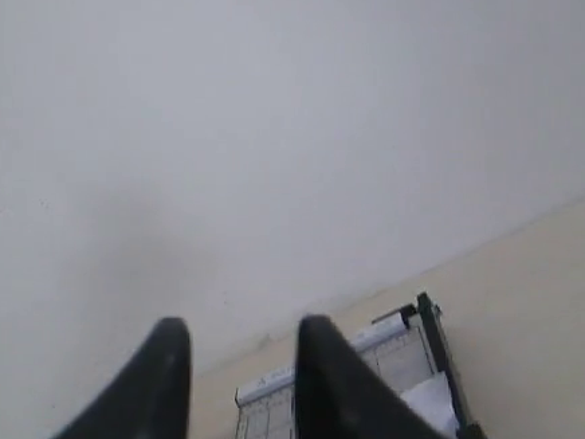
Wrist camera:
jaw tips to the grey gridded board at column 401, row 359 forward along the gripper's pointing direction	33.4 cm
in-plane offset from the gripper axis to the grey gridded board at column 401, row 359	12.5 cm to the right / 23.4 cm down
